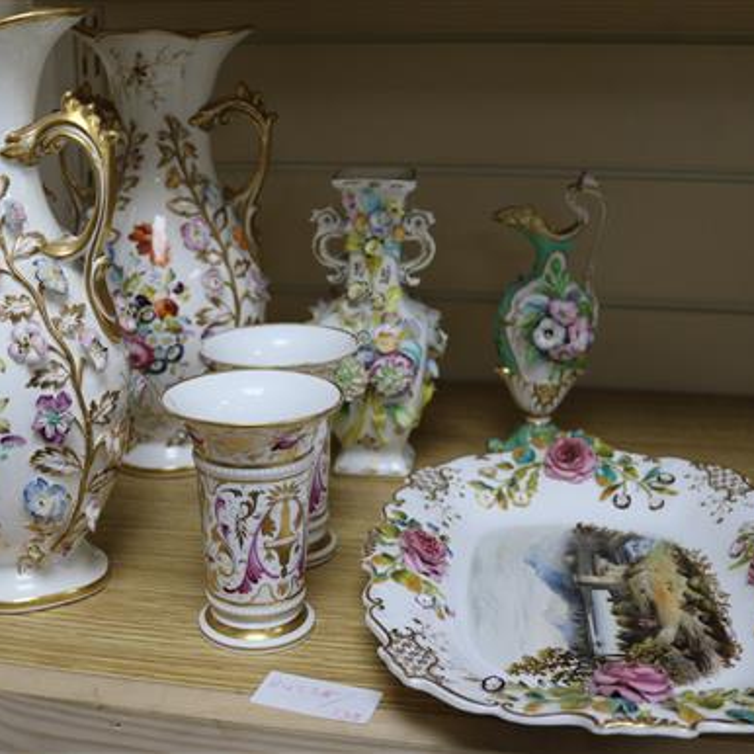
Can I get the width of the small porcelain vase with flowers @ (x=377, y=317)?
=> About 0.065 metres.
How long would the small porcelain vase with flowers @ (x=377, y=317) be if I held it up to a ruler?
=> About 0.160 metres.
Which is the far one, the small porcelain vase with flowers @ (x=377, y=317) or the pair of porcelain vase @ (x=32, y=292)?
=> The small porcelain vase with flowers.
Find the real distance, not the image one, between the pair of porcelain vase @ (x=32, y=292) and the decorative porcelain plate @ (x=610, y=592).
=> About 0.296 metres.
